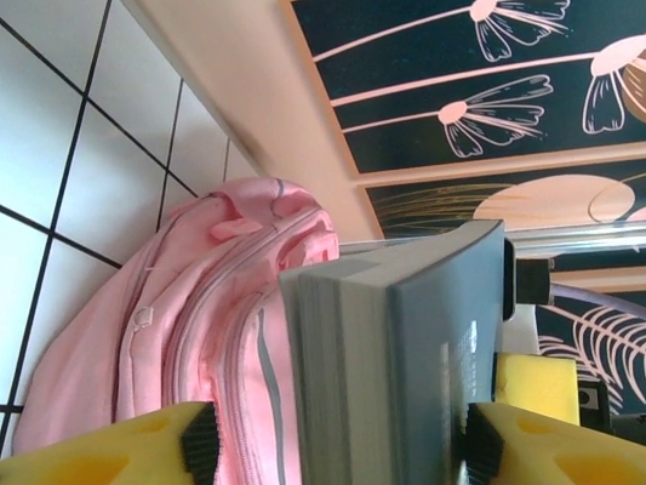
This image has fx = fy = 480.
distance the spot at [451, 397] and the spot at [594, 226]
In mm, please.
I'd say 875 mm.
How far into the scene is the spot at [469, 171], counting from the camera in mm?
Its depth is about 685 mm.
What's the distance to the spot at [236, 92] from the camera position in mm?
I'd say 524 mm.
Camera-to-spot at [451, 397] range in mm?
Estimated at 85 mm.
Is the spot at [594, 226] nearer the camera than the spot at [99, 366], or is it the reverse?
It looks like the spot at [99, 366] is nearer.
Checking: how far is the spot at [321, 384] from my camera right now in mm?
It's roughly 71 mm from the lens.
